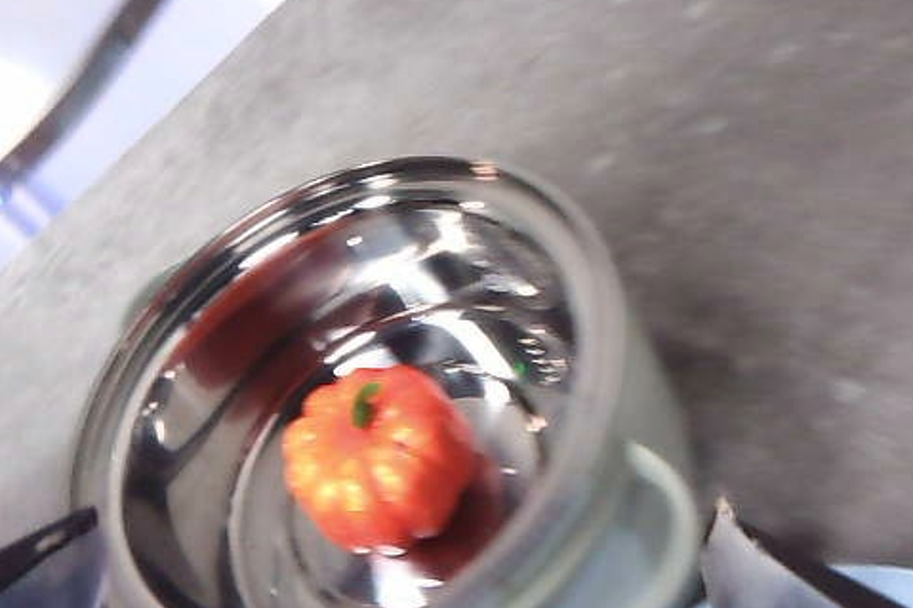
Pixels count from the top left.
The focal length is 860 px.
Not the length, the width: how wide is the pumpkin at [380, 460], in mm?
77 millimetres.
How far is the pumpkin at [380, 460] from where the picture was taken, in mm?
345 millimetres.
